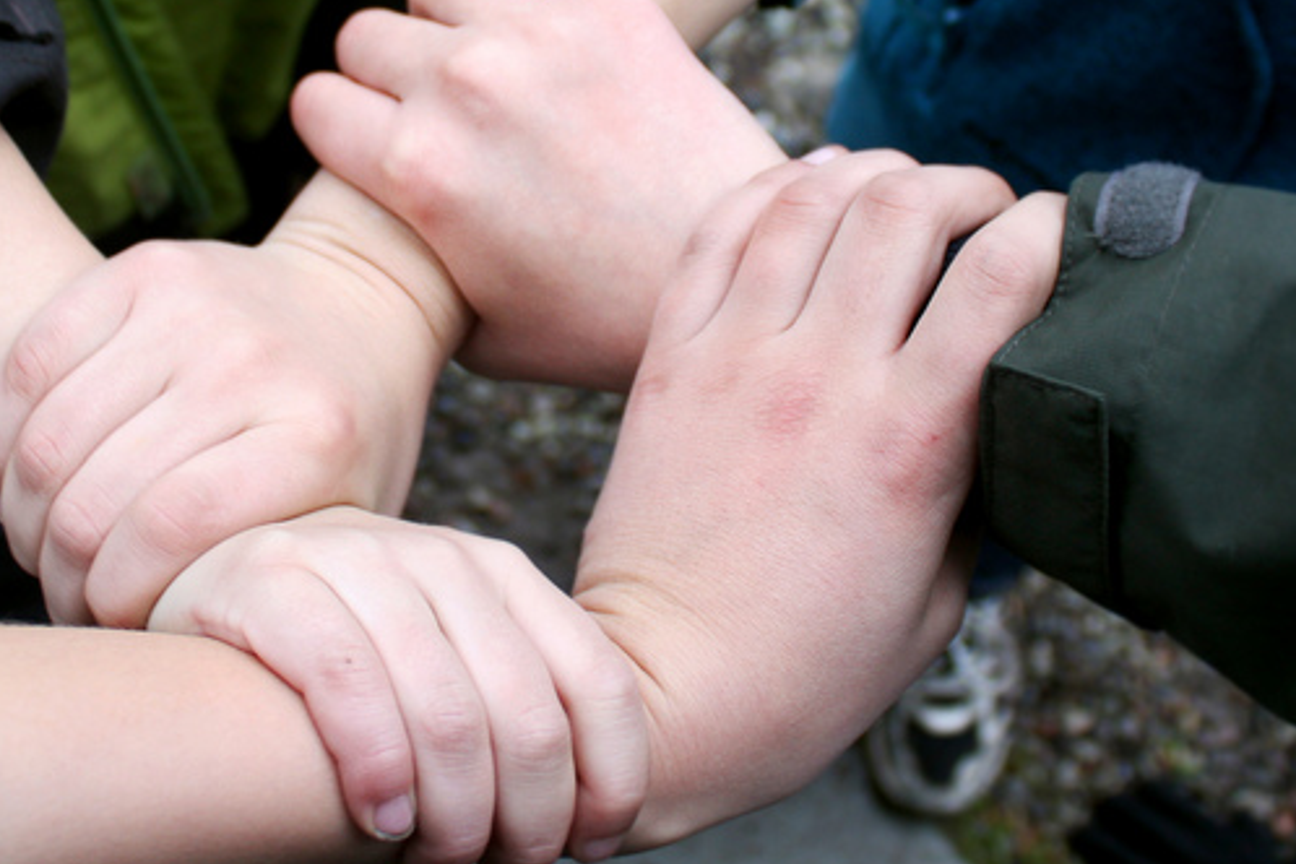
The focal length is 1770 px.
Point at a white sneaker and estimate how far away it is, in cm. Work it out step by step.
Position in the image: (951, 722)
Edge pixels: (904, 810), (1000, 602)
Size in the image = √((1000 − 904)² + (810 − 602)²) = 229 px
Physical size ≈ 9.4 cm
Depth = focal length × physical size / size in the image = 1770 × 9.4 / 229 = 72.7 cm
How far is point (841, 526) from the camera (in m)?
0.363
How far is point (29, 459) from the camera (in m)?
0.375
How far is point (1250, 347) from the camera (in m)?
0.330
